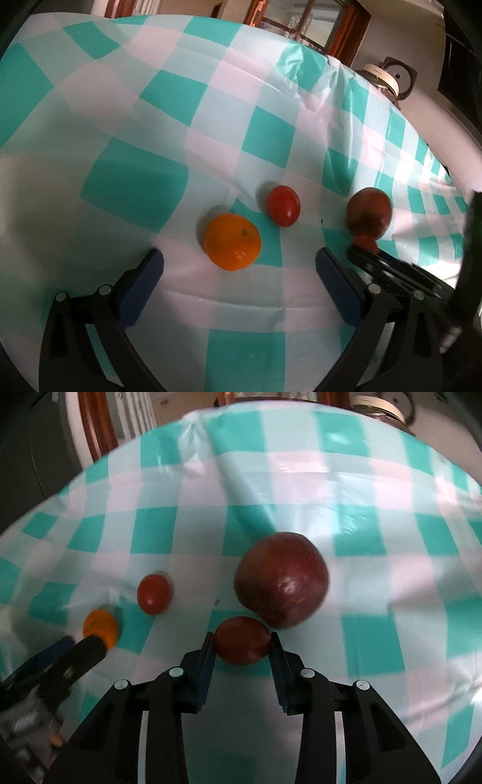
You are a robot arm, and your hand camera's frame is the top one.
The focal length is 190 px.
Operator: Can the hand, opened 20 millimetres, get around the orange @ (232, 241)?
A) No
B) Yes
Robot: A) No
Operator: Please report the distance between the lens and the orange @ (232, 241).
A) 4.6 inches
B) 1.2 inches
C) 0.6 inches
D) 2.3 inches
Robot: A) 4.6 inches
